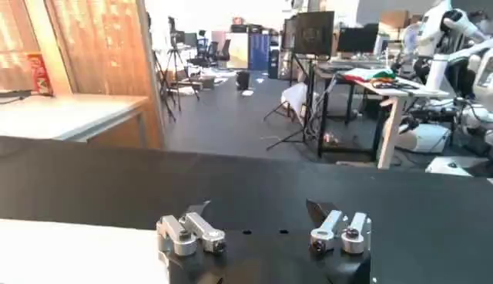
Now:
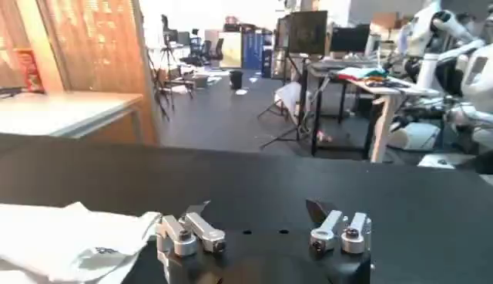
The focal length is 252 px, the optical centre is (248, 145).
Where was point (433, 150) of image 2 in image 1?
[443, 152]
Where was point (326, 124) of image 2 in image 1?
[333, 125]
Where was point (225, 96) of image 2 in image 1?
[231, 97]
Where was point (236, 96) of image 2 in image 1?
[243, 96]
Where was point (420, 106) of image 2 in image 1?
[429, 107]
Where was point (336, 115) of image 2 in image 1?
[343, 116]
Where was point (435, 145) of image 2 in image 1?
[445, 147]
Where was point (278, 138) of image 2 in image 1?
[284, 140]
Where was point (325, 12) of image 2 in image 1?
[332, 12]
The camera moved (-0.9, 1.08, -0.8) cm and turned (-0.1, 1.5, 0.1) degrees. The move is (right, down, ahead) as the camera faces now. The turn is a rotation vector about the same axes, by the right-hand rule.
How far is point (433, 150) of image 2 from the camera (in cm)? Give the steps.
In image 1: (443, 152)
Lens distortion: small
With the camera's turn undone = (443, 152) rotated by (0.1, -1.5, -0.1) degrees = (433, 151)
Shift in y = 151 − 150 = 1 px, too small to triangulate
Depth ≈ 260.6 cm
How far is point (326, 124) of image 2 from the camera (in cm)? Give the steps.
In image 1: (333, 125)
Lens distortion: small
With the camera's turn undone = (333, 125) rotated by (0.1, -1.5, -0.1) degrees = (326, 125)
Shift in y = 125 − 124 = 1 px, too small to triangulate
Depth ≈ 339.2 cm
